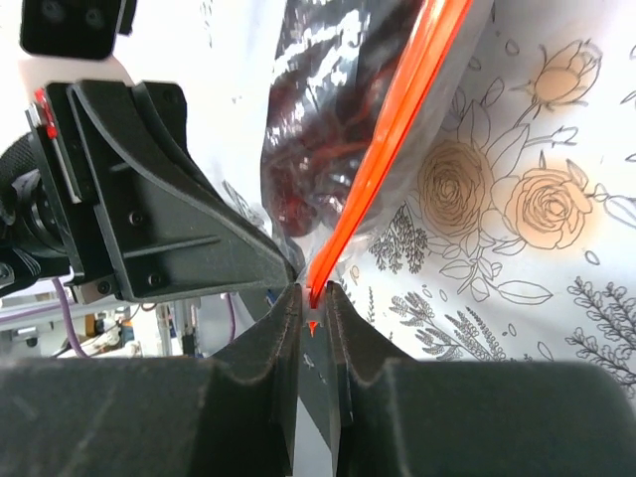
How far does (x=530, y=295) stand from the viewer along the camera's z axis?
13.4 cm

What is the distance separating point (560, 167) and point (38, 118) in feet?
0.65

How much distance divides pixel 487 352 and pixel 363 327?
3.14 inches

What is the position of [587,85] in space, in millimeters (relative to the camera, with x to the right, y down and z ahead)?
(76, -44, 109)

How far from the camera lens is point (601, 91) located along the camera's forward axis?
0.347ft

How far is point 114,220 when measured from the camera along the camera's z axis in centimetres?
17.2

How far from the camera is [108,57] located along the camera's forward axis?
19.5 centimetres

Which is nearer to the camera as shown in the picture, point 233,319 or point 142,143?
point 142,143

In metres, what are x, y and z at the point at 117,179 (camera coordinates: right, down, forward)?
(-0.090, -0.028, 0.173)

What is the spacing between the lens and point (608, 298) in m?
0.11

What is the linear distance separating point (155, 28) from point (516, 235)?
2.269 feet

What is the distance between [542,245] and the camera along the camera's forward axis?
0.13m

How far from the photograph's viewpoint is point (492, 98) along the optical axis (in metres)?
0.14

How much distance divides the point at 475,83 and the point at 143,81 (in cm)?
14.5

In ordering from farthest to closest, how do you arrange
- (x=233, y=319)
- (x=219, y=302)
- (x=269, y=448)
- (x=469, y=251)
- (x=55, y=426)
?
(x=219, y=302) > (x=233, y=319) > (x=469, y=251) > (x=269, y=448) > (x=55, y=426)

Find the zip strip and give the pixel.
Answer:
(397,139)

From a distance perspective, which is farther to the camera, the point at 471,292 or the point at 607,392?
the point at 471,292

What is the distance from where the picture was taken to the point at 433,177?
16.7 centimetres
